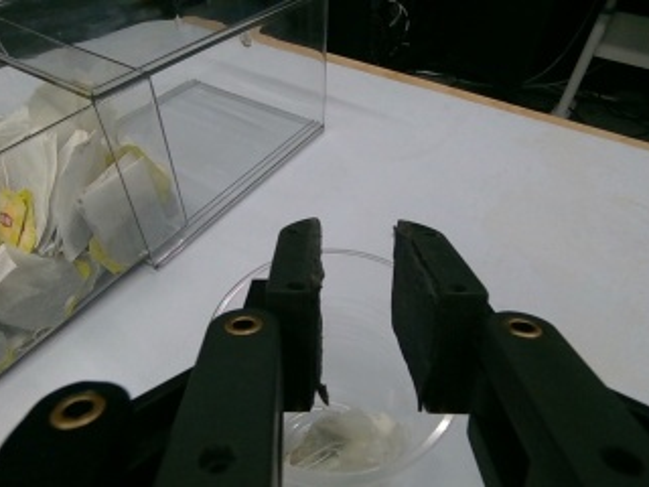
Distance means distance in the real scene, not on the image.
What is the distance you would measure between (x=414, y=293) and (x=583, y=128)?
38.6 cm

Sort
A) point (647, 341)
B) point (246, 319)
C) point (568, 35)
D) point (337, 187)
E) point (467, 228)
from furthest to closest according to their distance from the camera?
point (568, 35) → point (337, 187) → point (467, 228) → point (647, 341) → point (246, 319)

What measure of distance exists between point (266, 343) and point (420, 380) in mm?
33

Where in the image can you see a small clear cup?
(228, 295)

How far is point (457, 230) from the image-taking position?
28.7 cm

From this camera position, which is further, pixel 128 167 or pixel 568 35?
pixel 568 35

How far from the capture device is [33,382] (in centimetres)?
20.8

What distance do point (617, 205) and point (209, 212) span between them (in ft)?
0.91

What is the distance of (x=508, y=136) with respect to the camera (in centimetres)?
36.4

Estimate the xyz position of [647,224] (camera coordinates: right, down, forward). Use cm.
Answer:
(21.7, -1.3, 29.4)

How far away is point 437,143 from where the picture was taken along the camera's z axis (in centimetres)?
35.6

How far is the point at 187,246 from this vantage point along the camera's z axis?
271 millimetres

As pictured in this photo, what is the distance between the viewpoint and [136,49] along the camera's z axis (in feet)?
1.16

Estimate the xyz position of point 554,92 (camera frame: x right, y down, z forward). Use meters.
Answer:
(0.907, -0.596, 1.732)

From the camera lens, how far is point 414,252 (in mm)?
90

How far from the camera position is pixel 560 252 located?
274mm

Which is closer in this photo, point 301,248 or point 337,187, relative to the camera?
point 301,248

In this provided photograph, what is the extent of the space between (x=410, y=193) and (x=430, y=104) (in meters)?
0.13
